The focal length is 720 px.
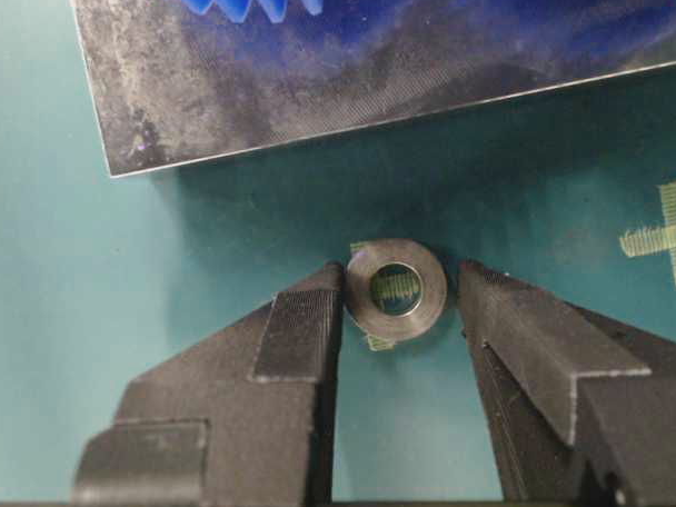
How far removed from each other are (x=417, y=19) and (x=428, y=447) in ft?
0.329

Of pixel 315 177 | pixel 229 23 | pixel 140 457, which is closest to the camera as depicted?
pixel 140 457

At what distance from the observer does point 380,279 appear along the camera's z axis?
180mm

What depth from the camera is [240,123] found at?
148 millimetres

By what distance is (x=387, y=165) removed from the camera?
0.168 meters

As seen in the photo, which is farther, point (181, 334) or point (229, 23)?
point (181, 334)

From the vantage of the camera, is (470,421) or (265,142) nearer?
(265,142)

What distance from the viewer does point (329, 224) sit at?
17.1 cm

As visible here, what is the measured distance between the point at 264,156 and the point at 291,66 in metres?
0.028

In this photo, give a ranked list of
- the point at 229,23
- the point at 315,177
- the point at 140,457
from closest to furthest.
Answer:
the point at 140,457 < the point at 229,23 < the point at 315,177

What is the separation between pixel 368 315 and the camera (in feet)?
0.580

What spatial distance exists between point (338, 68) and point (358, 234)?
0.134 feet

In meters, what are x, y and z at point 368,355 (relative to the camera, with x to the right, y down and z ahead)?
(0.007, 0.025, 0.175)

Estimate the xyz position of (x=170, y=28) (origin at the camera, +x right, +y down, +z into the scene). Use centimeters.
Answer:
(-3.4, -4.5, 14.6)

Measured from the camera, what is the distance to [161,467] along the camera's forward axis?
77mm

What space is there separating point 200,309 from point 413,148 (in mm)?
64

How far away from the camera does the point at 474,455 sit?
177 millimetres

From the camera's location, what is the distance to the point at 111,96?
149 mm

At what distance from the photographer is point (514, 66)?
0.146m

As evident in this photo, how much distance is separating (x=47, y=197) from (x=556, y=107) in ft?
0.393

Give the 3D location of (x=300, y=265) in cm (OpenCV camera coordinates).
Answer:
(-0.9, 0.3, 17.2)

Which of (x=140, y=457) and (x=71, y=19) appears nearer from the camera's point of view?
(x=140, y=457)
